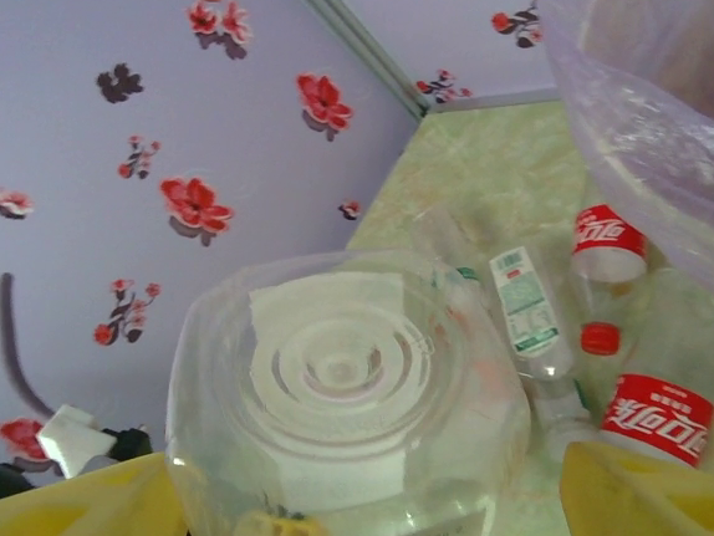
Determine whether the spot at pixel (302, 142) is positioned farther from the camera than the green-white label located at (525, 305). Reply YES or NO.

YES

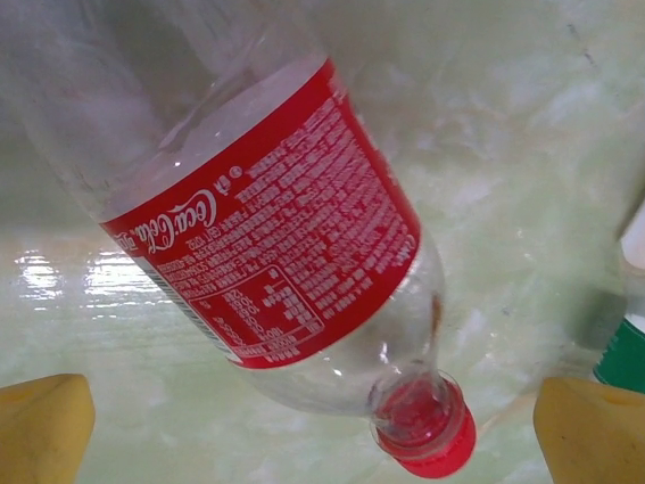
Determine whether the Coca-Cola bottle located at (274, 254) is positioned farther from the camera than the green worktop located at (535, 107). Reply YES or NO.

NO

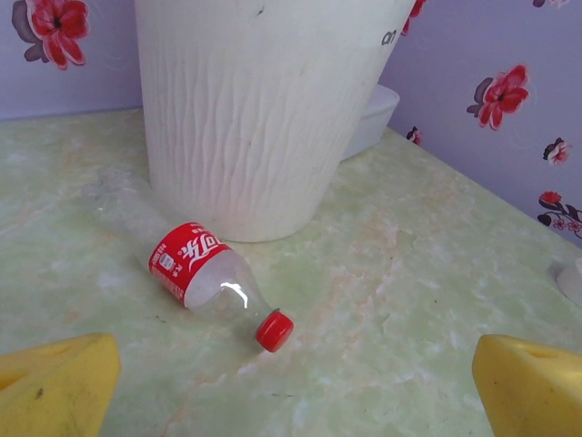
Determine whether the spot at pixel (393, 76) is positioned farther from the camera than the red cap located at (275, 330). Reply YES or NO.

YES

